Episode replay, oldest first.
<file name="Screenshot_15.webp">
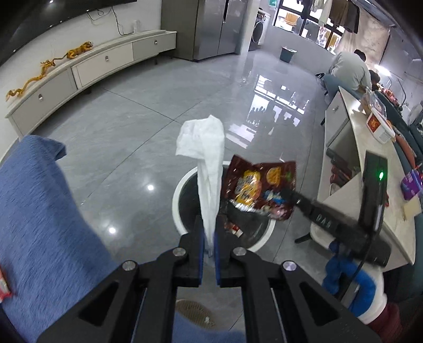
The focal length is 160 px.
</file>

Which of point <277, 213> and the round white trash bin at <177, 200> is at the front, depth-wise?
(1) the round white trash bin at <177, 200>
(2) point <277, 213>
(2) point <277, 213>
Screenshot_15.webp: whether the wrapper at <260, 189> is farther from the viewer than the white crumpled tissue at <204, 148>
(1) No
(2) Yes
(2) Yes
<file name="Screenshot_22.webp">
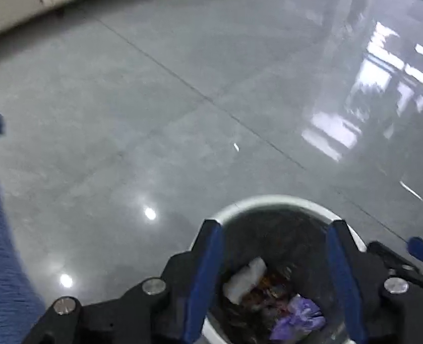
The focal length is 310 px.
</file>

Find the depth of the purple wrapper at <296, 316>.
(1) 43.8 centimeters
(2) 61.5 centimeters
(1) 43.8 centimeters
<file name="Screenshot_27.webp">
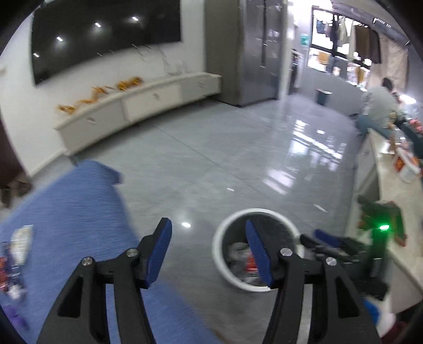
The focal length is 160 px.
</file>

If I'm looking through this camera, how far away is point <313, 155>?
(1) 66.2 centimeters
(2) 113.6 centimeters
(2) 113.6 centimeters
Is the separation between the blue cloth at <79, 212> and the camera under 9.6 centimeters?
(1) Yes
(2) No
(2) No
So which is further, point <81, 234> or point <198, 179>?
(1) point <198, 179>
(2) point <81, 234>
(1) point <198, 179>
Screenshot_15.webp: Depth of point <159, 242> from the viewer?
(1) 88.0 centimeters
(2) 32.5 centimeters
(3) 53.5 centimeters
(3) 53.5 centimeters
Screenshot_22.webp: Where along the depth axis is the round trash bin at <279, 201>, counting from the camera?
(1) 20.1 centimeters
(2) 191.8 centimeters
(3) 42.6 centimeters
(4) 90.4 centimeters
(3) 42.6 centimeters
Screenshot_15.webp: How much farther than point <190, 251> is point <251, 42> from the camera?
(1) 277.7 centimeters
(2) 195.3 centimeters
(2) 195.3 centimeters
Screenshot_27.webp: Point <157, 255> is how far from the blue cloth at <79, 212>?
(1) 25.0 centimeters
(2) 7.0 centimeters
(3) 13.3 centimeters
(1) 25.0 centimeters
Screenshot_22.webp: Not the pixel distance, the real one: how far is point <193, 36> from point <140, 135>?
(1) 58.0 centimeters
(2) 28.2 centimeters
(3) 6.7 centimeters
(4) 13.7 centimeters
(1) 58.0 centimeters
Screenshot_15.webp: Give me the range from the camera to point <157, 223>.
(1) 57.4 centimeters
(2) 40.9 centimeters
(1) 57.4 centimeters
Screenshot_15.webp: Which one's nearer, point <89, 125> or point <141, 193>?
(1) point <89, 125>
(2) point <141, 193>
(2) point <141, 193>
